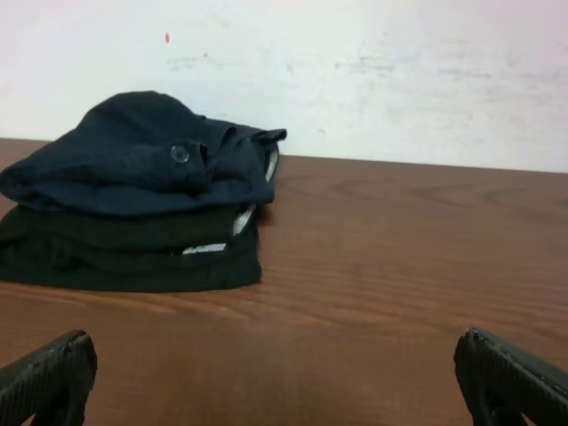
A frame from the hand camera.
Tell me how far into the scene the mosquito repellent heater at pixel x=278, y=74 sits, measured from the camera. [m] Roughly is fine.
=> no mosquito repellent heater in view
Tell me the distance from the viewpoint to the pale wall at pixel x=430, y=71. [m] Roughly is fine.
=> 0.55 m
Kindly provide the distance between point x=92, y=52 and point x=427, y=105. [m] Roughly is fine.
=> 0.50 m
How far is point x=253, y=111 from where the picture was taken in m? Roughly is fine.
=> 0.59 m
